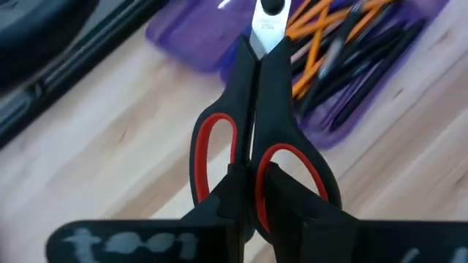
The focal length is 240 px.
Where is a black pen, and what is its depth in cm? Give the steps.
Location: (414, 29)
Endpoints: (331, 131), (423, 19)
Apparent size = sqrt((423 - 331)^2 + (131 - 19)^2) = 145 px
Actual size ≈ 14.8 cm
Depth = focal length * actual size / apparent size = 240 * 14.8 / 145 = 24.5 cm
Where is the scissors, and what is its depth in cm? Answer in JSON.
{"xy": [254, 102], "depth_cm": 9.8}
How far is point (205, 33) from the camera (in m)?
0.299
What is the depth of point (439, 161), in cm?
20.2
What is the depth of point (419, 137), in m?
0.211
